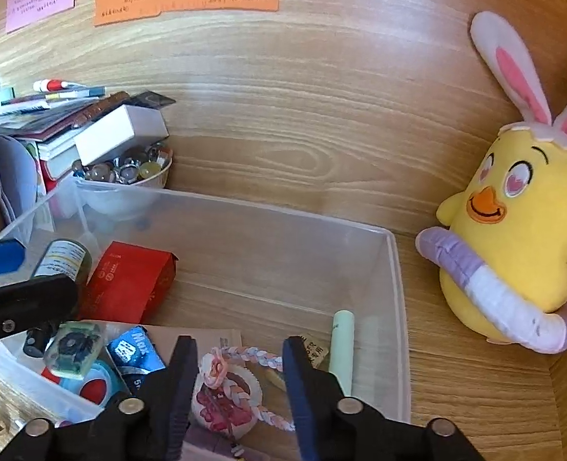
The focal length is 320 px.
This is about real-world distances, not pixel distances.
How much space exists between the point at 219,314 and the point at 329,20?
27.0 cm

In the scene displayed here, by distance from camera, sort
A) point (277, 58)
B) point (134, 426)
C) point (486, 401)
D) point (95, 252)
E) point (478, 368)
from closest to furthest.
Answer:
point (134, 426) < point (486, 401) < point (478, 368) < point (95, 252) < point (277, 58)

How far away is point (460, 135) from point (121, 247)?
32.5 cm

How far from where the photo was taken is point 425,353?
21.2cm

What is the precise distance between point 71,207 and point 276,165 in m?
0.21

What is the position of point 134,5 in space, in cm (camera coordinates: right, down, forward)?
(-14.3, -24.8, 24.8)

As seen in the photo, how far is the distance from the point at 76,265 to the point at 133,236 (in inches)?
2.55

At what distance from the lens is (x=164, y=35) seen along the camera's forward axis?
10.55 inches

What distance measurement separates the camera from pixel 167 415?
0.07m

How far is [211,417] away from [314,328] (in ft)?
0.36

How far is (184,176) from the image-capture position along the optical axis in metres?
0.35

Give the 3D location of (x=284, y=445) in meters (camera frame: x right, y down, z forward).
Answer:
(0.004, 0.118, 0.147)

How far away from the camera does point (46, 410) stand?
0.437ft

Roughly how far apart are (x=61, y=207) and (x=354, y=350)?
0.25m

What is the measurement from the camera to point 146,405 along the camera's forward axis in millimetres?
66

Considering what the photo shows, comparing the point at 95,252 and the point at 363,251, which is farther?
the point at 95,252

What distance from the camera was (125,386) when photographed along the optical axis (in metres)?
0.15

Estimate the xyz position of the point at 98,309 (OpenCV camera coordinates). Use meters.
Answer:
(-0.126, 0.052, 0.185)

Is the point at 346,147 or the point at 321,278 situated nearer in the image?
the point at 321,278

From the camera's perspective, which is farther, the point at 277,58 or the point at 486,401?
the point at 277,58

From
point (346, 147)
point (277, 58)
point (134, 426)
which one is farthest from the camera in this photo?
point (346, 147)

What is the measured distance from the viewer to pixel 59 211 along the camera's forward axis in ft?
0.69

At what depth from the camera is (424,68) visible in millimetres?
246
